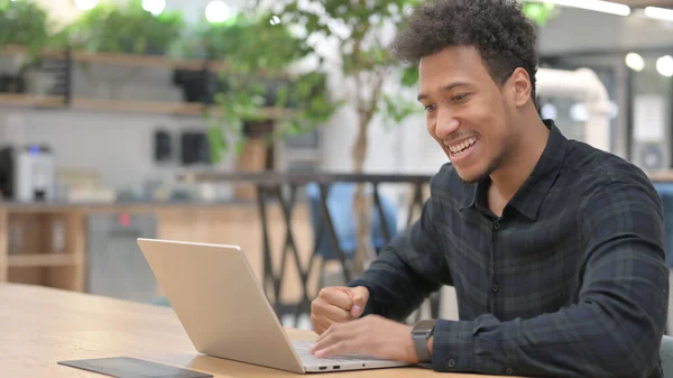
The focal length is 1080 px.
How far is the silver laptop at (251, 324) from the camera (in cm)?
146.7
